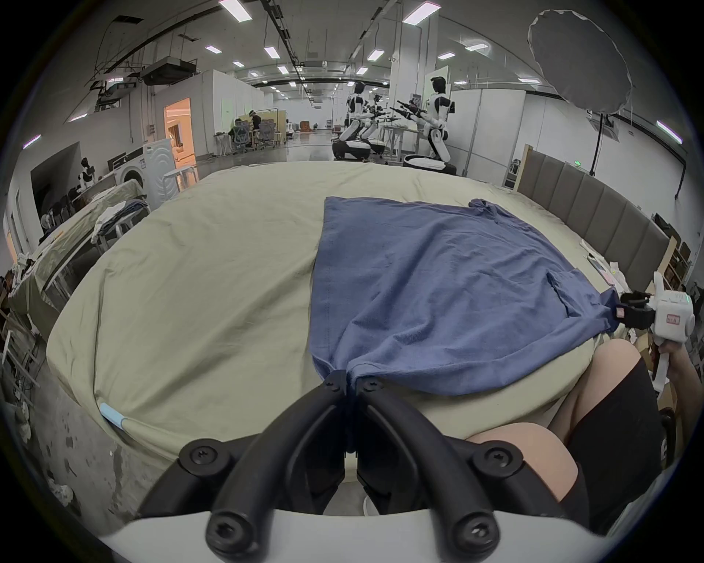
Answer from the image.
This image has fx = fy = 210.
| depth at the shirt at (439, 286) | 0.261 metres |
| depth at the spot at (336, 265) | 0.281 metres |
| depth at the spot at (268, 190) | 0.547 metres |
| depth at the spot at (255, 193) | 0.529 metres |
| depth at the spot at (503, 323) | 0.215 metres |
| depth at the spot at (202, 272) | 0.259 metres |
